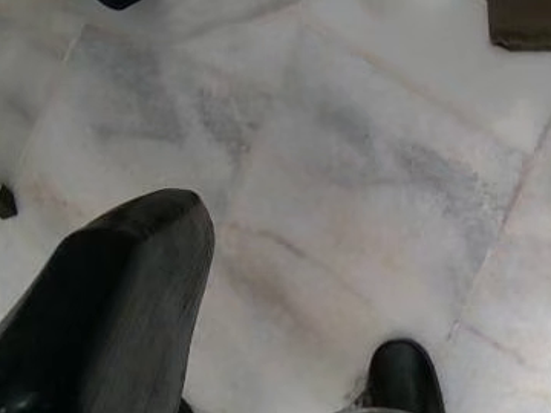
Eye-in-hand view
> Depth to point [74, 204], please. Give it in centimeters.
About 74.3 cm
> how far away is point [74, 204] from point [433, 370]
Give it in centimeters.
About 44.8 cm
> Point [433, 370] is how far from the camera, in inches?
About 23.7 in
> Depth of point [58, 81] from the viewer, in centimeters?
About 76.9 cm
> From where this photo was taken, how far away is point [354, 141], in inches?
About 25.8 in
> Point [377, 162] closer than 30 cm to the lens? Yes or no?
No
